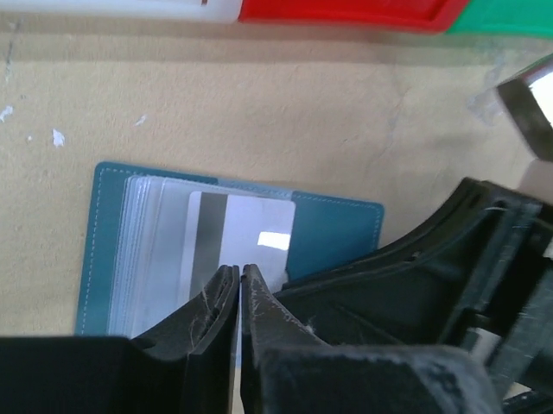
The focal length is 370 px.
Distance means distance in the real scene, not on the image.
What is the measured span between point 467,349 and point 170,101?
168mm

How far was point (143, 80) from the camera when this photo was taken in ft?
0.566

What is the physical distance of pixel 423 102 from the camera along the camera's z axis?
9.66 inches

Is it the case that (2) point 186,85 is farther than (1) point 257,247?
No

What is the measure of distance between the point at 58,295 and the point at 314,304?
12.2 cm

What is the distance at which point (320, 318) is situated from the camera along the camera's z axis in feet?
0.601

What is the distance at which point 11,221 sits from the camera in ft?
0.513

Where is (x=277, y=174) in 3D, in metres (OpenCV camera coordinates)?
(0.000, -0.018, 0.208)

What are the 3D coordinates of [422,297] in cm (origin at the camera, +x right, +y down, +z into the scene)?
(6.3, 3.9, 16.3)

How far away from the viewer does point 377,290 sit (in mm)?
172

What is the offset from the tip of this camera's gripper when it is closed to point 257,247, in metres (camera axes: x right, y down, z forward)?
(0.004, -0.004, 0.055)

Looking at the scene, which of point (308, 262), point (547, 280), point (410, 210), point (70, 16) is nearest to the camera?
point (547, 280)

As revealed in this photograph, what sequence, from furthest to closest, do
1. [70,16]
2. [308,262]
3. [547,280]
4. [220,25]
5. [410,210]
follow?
[410,210] > [308,262] > [220,25] > [70,16] > [547,280]

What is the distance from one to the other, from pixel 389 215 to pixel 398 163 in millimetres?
34

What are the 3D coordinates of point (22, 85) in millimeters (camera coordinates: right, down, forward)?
(-109, -52, 152)

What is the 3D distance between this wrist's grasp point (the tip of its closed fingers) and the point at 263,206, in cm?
6.1

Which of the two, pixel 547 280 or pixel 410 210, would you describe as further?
pixel 410 210

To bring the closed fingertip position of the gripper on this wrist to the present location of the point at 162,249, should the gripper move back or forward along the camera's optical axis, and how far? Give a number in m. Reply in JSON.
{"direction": "forward", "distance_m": 0.036}

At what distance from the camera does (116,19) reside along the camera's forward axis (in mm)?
164

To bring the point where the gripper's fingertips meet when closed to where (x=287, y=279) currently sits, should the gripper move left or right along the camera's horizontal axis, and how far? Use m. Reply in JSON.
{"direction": "right", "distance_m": 0.020}

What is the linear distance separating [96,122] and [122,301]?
85 millimetres

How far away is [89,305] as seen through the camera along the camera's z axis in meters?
0.171

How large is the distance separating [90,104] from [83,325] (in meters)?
0.104

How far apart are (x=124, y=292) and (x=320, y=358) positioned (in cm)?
16.4

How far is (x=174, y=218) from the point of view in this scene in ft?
0.606

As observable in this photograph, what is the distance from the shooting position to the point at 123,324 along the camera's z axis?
0.175 meters

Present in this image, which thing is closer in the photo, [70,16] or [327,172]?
[70,16]
